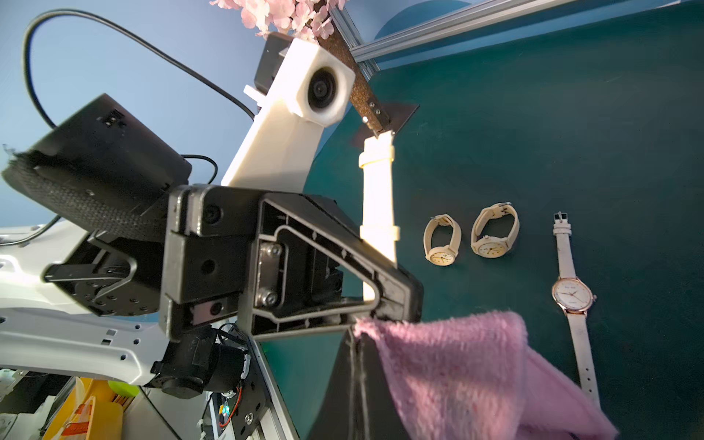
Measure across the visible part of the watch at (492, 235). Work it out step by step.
True size ≈ 7.3 cm
Edge pixels: (484, 257), (506, 202)
Size in the image = √((506 − 484)² + (257 − 202)²) = 59 px
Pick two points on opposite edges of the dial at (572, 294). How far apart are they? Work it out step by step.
True size ≈ 2.9 cm
Edge pixels: (564, 306), (581, 281)
Size in the image = √((581 − 564)² + (306 − 281)²) = 30 px
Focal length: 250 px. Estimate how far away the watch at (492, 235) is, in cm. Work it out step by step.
Depth = focal length × true size ÷ size in the image = 250 × 7.3 ÷ 59 = 30.9 cm
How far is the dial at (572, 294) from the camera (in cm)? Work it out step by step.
Depth = focal length × true size ÷ size in the image = 250 × 2.9 ÷ 30 = 24.2 cm
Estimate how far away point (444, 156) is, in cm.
44.3
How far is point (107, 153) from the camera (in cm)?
13.2
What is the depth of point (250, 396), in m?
0.39
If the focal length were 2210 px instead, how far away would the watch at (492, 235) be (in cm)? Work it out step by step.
Depth = focal length × true size ÷ size in the image = 2210 × 7.3 ÷ 59 = 273.4 cm
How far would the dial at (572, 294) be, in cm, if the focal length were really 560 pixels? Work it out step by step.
Depth = focal length × true size ÷ size in the image = 560 × 2.9 ÷ 30 = 54.1 cm
